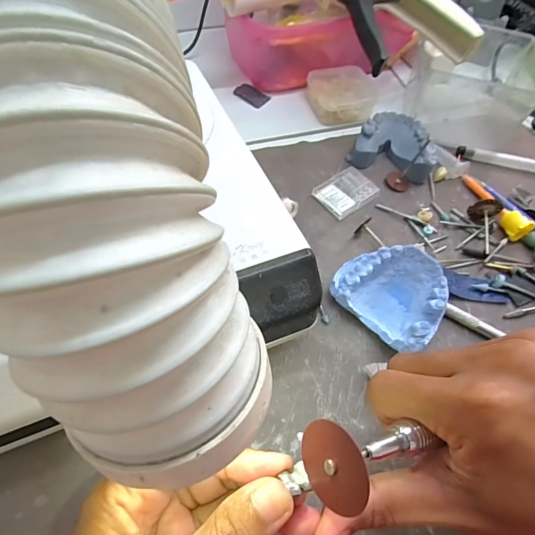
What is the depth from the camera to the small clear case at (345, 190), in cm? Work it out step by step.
Edge pixels: (324, 207), (368, 178)
Actual size across the view ≈ 4.3 cm
Size in the image = √((368 − 324)² + (207 − 178)²) = 53 px
Focal length ≈ 380 px
Depth = focal length × actual size ÷ size in the image = 380 × 4.3 ÷ 53 = 30.8 cm
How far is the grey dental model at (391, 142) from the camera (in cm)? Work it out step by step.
Edge pixels: (355, 140), (435, 163)
Actual size across the view ≈ 7.1 cm
Size in the image = √((435 − 355)² + (163 − 140)²) = 83 px
Depth = focal length × actual size ÷ size in the image = 380 × 7.1 ÷ 83 = 32.5 cm
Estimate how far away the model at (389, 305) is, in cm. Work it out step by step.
Edge pixels: (345, 262), (433, 337)
Actual size across the view ≈ 7.5 cm
Size in the image = √((433 − 345)² + (337 − 262)²) = 116 px
Depth = focal length × actual size ÷ size in the image = 380 × 7.5 ÷ 116 = 24.6 cm
